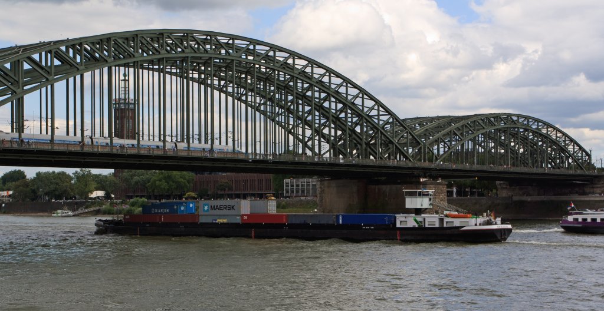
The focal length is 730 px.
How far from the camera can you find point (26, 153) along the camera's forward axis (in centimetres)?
6838

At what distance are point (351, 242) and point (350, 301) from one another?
1275 inches

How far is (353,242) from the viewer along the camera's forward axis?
6956cm

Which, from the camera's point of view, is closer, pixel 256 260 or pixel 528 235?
pixel 256 260

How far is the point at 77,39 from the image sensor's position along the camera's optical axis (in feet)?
246

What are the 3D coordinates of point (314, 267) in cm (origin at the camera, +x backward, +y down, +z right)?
(-5047, 777, 84)

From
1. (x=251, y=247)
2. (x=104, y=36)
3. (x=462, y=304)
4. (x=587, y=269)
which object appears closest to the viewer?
(x=462, y=304)

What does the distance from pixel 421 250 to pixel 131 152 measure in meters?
31.1

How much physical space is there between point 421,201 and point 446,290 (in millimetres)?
32925

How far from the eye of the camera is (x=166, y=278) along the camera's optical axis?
151ft

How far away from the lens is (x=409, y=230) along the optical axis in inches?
2694

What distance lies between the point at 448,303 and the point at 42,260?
3343 centimetres

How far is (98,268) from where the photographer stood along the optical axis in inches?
1996

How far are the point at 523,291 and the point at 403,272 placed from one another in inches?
364

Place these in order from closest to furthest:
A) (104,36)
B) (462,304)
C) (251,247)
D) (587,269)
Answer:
(462,304)
(587,269)
(251,247)
(104,36)

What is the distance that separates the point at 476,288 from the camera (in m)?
41.4

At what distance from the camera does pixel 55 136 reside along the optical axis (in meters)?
71.2

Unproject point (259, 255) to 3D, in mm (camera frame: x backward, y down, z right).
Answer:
(-58656, 8030, -3435)

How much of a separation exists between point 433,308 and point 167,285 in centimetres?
1610

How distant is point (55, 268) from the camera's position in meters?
50.9

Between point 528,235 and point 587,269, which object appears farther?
point 528,235

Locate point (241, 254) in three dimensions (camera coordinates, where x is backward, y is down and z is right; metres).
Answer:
(-59.94, 8.11, -4.96)

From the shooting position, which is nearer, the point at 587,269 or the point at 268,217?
the point at 587,269
